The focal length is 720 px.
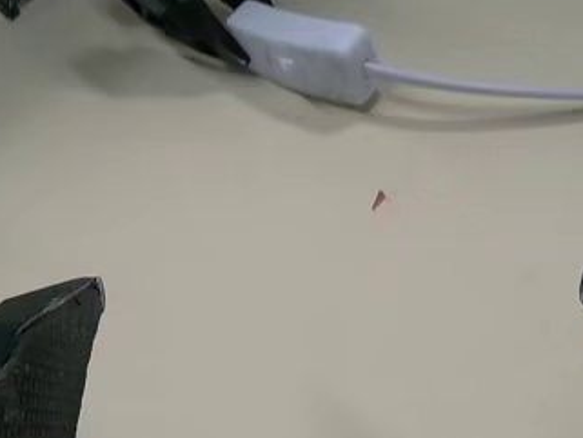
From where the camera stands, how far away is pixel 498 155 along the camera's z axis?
0.22 metres

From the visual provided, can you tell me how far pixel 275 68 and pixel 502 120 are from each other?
81mm

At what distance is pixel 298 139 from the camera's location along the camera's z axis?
0.24 meters

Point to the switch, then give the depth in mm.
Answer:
(300, 49), 238 mm

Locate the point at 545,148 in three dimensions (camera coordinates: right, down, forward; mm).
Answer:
(75, -21, 214)

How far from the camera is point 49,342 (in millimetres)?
81

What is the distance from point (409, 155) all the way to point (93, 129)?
12.5 centimetres

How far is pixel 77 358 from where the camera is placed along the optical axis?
0.09 metres

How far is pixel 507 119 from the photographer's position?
223 millimetres

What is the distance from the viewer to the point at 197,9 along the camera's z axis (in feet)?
0.84

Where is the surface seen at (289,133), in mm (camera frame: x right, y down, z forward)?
(-1, -29, 247)

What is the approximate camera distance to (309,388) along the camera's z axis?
0.627 ft

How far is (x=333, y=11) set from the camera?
274 mm
